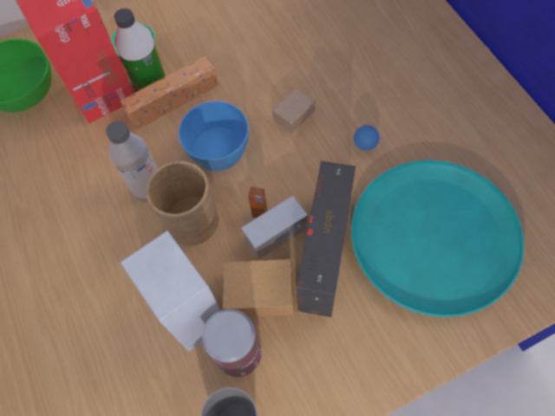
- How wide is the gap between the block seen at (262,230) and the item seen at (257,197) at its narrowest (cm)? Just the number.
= 1.1
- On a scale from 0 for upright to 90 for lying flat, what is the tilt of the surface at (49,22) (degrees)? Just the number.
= 90
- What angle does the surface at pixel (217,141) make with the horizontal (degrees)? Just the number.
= 0
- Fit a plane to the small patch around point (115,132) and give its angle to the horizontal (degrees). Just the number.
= 0
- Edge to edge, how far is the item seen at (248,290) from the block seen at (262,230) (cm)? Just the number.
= 1.9
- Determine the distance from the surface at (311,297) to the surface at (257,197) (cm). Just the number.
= 17.3
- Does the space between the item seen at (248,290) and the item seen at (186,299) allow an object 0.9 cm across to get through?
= No
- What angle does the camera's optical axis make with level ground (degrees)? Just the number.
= 64
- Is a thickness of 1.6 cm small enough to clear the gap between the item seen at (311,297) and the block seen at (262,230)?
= No
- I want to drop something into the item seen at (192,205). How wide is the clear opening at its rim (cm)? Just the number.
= 8.1
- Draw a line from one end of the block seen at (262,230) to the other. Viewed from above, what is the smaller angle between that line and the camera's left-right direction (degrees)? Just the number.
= 34
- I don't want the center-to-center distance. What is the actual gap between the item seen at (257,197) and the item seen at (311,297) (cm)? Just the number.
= 7.7
